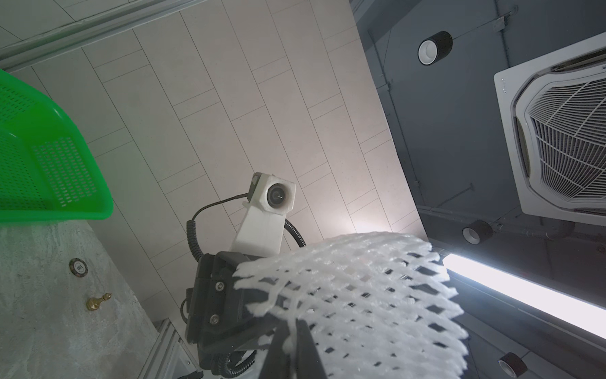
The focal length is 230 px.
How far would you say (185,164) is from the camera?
63.4cm

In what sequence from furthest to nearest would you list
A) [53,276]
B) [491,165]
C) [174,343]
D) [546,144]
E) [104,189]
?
[491,165]
[546,144]
[174,343]
[104,189]
[53,276]

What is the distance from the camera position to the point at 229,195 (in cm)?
67.4

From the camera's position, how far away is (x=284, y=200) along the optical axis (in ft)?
0.793

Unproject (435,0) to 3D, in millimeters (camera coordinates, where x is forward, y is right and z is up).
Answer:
(2042, 1125, 1499)

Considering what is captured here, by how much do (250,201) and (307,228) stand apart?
534mm

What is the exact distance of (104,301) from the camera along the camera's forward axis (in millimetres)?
432

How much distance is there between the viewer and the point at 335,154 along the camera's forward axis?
0.748 m

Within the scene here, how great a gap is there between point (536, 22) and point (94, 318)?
256.1cm

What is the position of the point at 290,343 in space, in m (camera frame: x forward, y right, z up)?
(0.076, -0.004, -0.049)

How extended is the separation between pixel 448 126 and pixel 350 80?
2115 millimetres

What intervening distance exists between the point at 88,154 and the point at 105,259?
0.233 metres

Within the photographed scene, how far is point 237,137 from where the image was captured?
2.183 feet

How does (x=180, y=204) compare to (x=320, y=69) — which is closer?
(x=180, y=204)

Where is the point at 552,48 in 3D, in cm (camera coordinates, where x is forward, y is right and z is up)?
(156.3, 159.2, 84.3)

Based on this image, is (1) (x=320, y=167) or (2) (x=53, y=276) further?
(1) (x=320, y=167)

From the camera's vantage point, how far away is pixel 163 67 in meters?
0.598

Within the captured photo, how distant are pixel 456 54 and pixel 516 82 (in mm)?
981

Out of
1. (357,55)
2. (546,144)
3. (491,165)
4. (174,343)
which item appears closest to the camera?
(174,343)

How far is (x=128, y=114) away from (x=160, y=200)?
0.225 m

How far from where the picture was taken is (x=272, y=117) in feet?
2.252

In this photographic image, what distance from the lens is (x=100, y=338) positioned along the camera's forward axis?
0.413 meters
